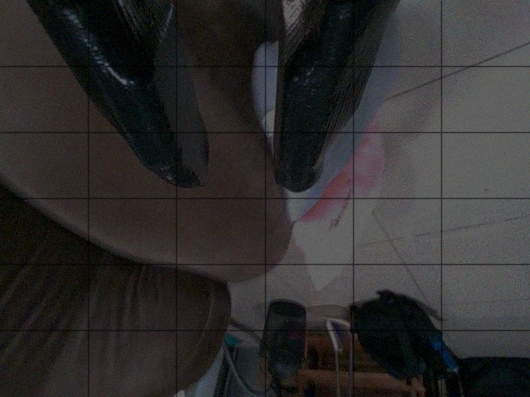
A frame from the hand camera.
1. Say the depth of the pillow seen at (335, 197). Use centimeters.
approx. 64.5 centimetres
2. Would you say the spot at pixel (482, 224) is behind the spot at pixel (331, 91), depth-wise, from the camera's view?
yes
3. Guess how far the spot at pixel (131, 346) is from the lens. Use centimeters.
approx. 70.3 centimetres
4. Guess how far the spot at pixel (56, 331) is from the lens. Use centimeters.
approx. 68.1 centimetres
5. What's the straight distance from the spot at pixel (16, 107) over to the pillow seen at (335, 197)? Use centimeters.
approx. 52.2 centimetres
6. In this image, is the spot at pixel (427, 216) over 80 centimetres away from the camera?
yes
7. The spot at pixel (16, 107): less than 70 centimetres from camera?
yes
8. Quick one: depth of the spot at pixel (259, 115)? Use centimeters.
approx. 47.3 centimetres
